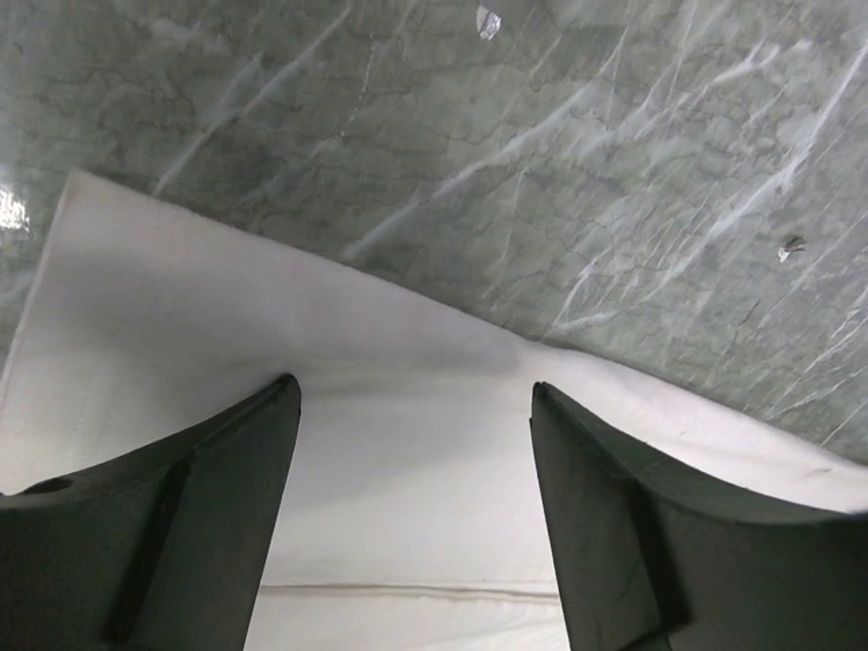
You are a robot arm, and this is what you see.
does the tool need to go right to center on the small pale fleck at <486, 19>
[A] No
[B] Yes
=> B
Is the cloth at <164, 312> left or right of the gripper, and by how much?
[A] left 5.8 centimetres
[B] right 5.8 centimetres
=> A
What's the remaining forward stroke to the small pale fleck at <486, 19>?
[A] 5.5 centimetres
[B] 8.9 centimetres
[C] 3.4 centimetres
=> A
